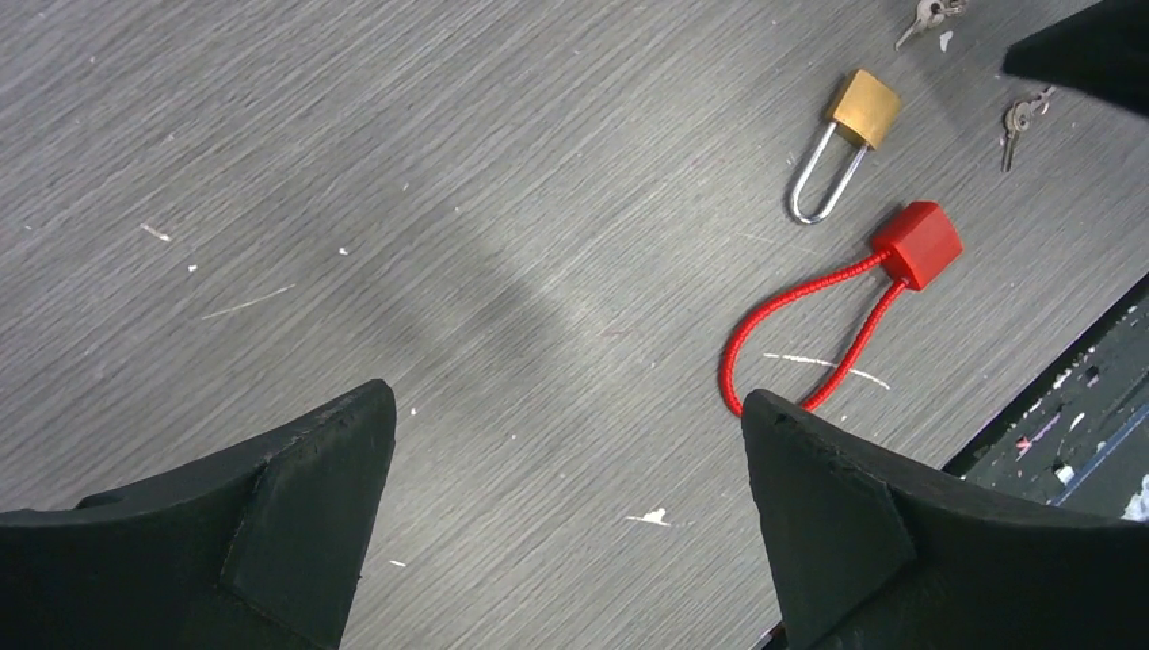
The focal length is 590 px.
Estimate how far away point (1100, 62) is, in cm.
23.2
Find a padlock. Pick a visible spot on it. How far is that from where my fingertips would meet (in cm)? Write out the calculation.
Where the fingertips would meet: pixel (564, 399), depth ≈ 14.9 cm
Padlock: pixel (867, 104), depth ≈ 27.0 cm
Forward = object depth - fingertip depth = 27.0 - 14.9 = 12.1 cm
Right of the fingertips ≈ 13.9 cm
Down from the fingertips ≈ -12.2 cm
Distance = sqrt(forward^2 + right^2 + down^2) = sqrt(12.1^2 + 13.9^2 + (-12.2)^2) = 22.1 cm
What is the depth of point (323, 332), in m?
0.238
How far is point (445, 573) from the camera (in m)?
0.264
